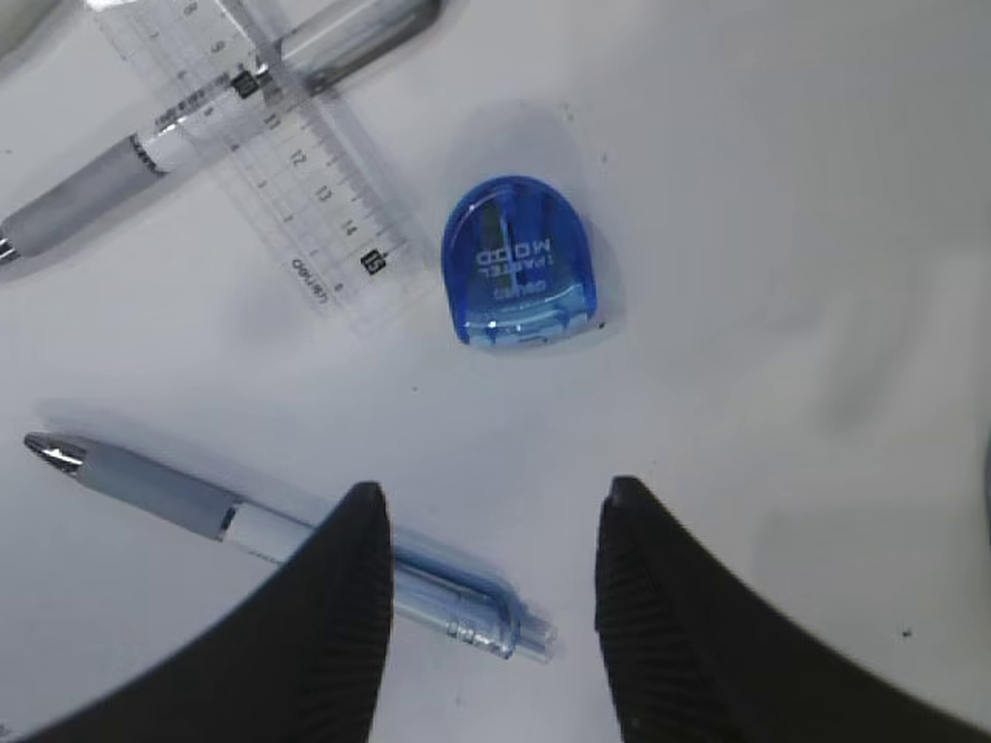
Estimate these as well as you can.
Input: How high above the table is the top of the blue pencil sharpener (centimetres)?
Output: 1.8
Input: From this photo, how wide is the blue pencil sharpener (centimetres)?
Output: 3.5
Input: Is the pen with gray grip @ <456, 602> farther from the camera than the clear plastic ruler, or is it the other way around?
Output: pen with gray grip
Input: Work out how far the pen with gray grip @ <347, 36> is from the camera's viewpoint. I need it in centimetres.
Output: 18.0
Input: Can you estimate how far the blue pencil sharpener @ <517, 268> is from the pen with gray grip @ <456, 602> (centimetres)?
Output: 9.3
